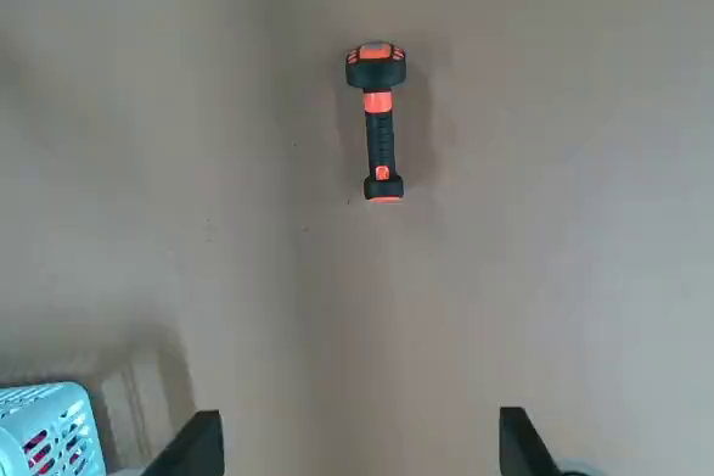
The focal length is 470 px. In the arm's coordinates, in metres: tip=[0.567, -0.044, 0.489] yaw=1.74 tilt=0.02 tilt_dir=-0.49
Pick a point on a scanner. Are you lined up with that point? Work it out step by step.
Scanner: pixel (377, 118)
Going straight down, the gripper lands at: (390, 238)
Gap right in the picture ≈ -0.012 m
Gap up in the picture ≈ 0.147 m
Picture right, in the arm's axes = (cos(yaw), sin(yaw)) = (cos(1.74), sin(1.74)) = (-0.168, 0.986)
Picture up, in the arm's axes = (-sin(yaw), cos(yaw)) = (-0.986, -0.168)
Move = gap right × picture right + gap up × picture up = -0.012 × (-0.168, 0.986) + 0.147 × (-0.986, -0.168) = (-0.143, -0.037) m
Target = tip + move = (0.567, -0.044) + (-0.143, -0.037) = (0.424, -0.081) m
Length of the move = √((-0.143)² + (-0.037)²) = 0.148 m
Lined up (within 0.02 m)? 0.148 ≥ 0.02, so no
